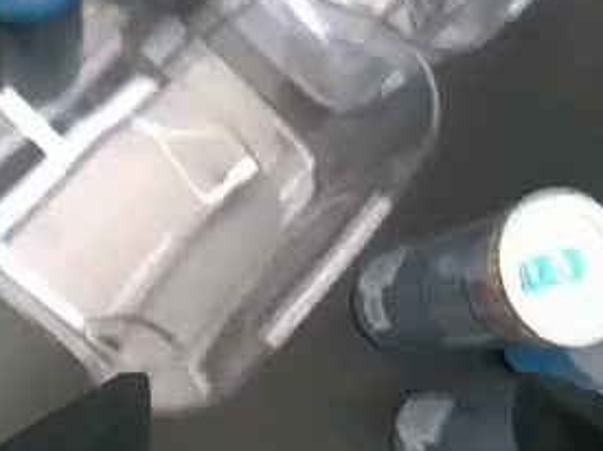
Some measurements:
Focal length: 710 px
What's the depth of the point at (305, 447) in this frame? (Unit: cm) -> 33.9
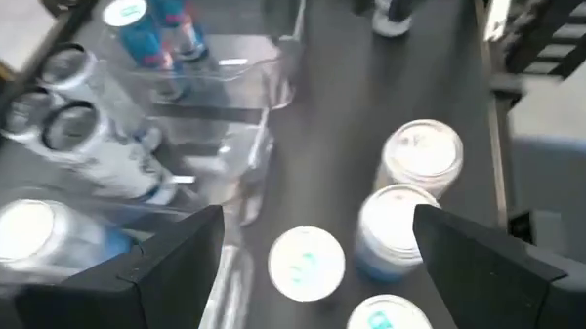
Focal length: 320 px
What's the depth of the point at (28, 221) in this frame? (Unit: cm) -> 27.0
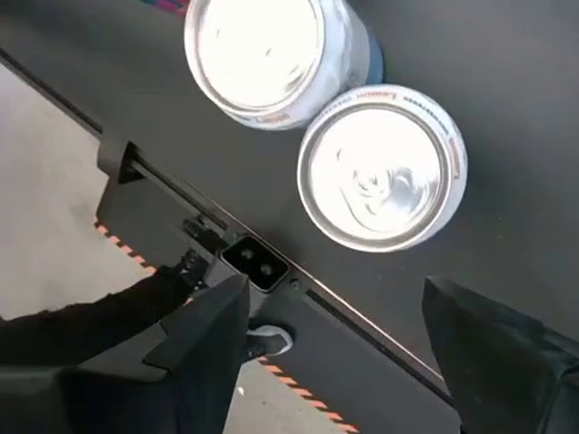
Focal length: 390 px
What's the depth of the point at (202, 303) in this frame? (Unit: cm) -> 8.5
